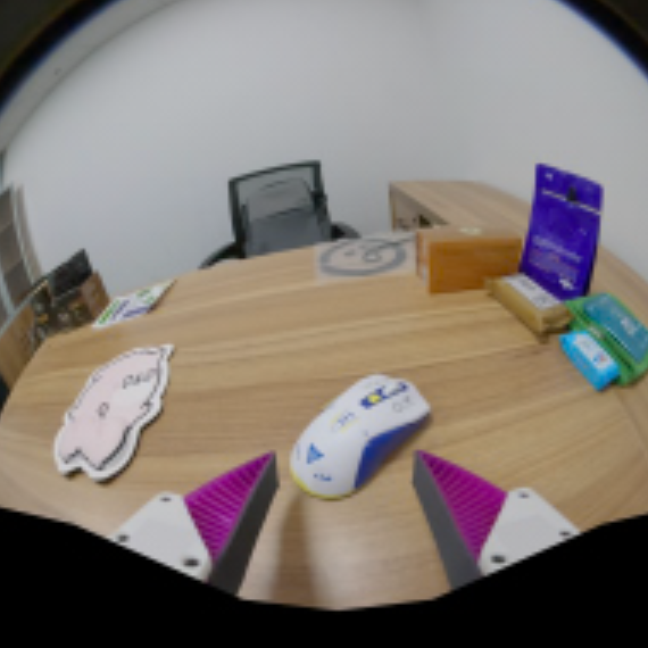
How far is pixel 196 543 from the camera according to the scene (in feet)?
0.22

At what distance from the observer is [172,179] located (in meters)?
1.48

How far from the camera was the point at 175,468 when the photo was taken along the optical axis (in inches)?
8.91

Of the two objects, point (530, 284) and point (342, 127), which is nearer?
point (530, 284)

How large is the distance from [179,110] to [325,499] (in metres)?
1.93

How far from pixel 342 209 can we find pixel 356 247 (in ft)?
3.82

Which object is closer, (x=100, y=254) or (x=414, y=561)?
(x=414, y=561)

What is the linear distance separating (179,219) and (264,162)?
2.103 feet

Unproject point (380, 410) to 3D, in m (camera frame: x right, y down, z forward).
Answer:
(0.041, 0.063, 0.210)

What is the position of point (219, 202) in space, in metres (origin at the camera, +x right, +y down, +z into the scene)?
(-0.620, -0.722, 1.593)

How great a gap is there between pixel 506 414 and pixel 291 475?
190 millimetres

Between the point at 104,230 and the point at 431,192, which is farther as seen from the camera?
the point at 104,230

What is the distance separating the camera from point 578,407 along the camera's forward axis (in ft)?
0.64

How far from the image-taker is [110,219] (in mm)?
1554

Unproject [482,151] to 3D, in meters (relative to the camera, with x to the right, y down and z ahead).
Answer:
(0.724, -0.822, 1.072)

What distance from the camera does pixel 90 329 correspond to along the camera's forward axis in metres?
0.53

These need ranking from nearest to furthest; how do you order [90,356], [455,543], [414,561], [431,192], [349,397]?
[455,543] < [414,561] < [349,397] < [90,356] < [431,192]

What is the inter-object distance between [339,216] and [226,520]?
5.635 ft

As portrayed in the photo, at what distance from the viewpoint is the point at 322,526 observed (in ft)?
0.57

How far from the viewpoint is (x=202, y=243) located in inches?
67.87

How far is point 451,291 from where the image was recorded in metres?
0.39

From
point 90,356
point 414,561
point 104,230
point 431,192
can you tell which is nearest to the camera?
point 414,561

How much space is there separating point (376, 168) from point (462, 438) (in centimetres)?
161.4
